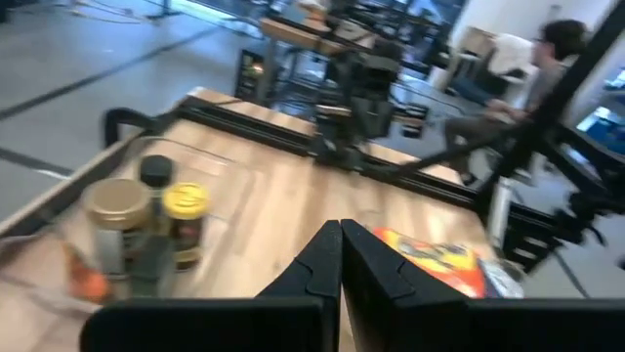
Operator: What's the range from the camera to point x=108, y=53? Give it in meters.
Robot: about 2.864 m
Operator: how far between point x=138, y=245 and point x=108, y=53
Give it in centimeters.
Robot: about 326.4 cm
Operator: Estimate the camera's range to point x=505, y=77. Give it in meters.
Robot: about 3.191 m
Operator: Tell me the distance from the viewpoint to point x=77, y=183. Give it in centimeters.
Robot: about 45.8 cm
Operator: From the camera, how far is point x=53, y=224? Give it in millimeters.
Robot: about 410 mm
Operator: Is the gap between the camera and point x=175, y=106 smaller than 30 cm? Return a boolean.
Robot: false
